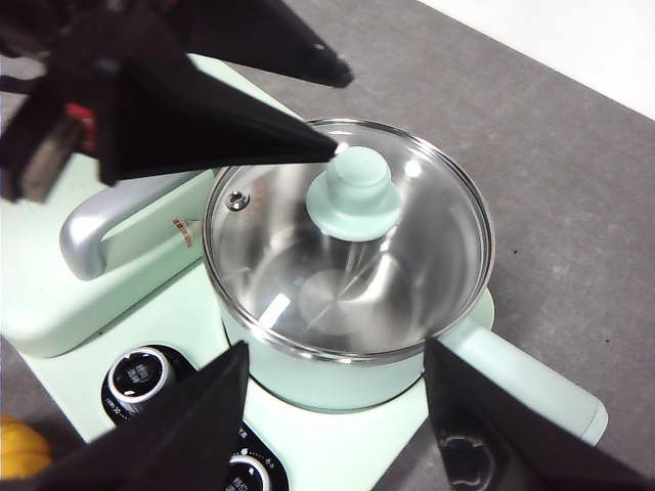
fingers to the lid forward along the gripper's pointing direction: 12 centimeters
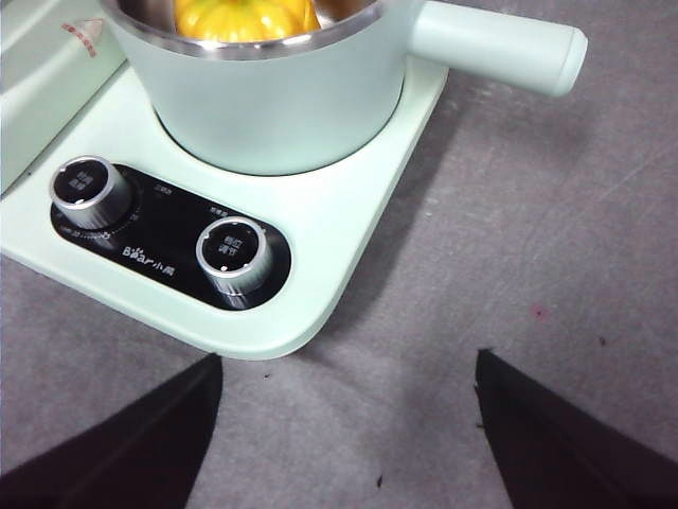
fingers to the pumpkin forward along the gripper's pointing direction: 17 centimeters
